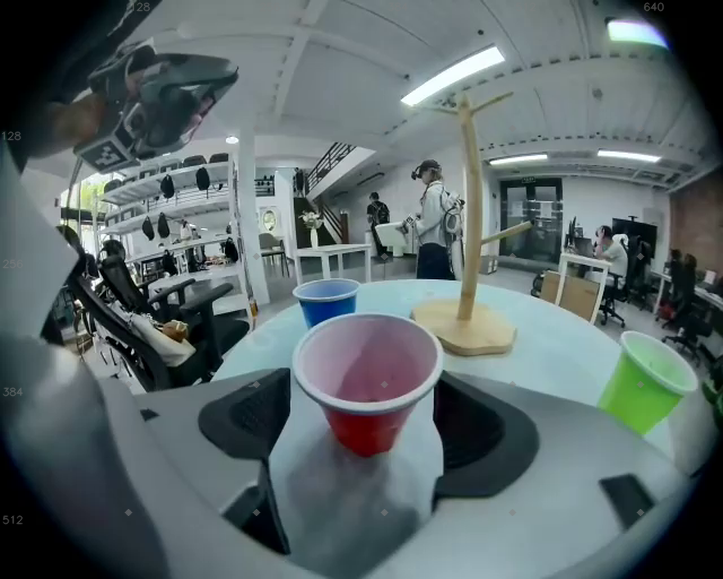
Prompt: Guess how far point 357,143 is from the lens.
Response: 2.69 m

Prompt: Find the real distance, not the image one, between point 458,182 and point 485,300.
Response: 3.95 m

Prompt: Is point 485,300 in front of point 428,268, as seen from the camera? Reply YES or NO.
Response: YES

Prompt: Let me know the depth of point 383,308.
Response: 0.33 m

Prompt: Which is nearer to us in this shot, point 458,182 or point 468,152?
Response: point 468,152

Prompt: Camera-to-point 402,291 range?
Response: 0.42 m

